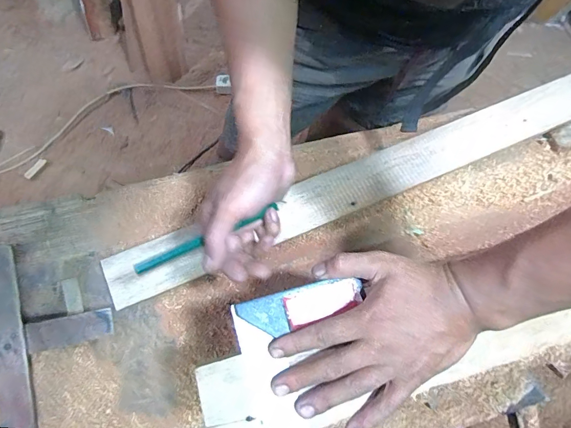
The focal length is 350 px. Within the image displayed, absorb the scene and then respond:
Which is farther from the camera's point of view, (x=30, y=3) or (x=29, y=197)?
(x=30, y=3)

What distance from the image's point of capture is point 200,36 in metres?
1.34

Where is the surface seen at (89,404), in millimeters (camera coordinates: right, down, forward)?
(-256, 248, 432)

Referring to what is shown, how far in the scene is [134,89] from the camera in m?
1.23

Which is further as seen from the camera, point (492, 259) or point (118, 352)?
point (118, 352)

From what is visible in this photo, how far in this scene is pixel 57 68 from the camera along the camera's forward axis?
127.8 cm

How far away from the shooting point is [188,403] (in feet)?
1.47

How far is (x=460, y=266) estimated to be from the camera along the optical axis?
291mm

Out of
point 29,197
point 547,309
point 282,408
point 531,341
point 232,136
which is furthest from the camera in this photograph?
point 29,197

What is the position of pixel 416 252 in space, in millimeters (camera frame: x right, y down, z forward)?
(198, 59, 551)

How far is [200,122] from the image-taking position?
123.2 cm

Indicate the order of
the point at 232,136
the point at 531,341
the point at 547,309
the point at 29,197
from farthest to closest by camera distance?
the point at 29,197 > the point at 232,136 > the point at 531,341 > the point at 547,309

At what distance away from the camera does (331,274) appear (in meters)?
0.32

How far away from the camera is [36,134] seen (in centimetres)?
115.4

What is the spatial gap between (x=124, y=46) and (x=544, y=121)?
1.32 metres

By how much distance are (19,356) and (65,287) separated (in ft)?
0.33

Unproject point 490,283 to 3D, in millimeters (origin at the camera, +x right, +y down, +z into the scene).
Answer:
(149, 51, 270)

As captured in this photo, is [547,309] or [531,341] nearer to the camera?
[547,309]

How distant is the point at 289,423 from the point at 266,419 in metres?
0.02

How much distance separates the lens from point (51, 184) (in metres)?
1.08

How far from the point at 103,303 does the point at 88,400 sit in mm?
123

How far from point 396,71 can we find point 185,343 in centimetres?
47.7

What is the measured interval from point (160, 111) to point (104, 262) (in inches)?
36.03
